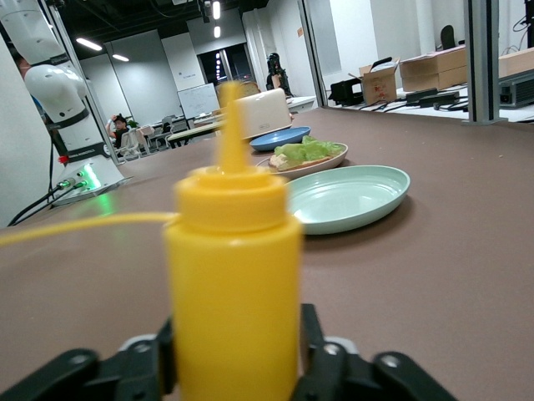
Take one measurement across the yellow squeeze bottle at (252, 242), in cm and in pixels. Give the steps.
Actual span ≈ 4.5 cm
Edge pixels: (165, 242), (300, 242)
Span in pixels = 300 − 165 = 135 px
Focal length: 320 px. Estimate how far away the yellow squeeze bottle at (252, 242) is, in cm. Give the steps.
Depth = focal length × actual span ÷ span in pixels = 320 × 4.5 ÷ 135 = 10.7 cm
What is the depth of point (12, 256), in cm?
61.1
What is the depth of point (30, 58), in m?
0.94
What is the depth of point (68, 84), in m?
0.95
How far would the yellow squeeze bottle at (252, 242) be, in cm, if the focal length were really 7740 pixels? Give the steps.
Depth = focal length × actual span ÷ span in pixels = 7740 × 4.5 ÷ 135 = 258.0 cm
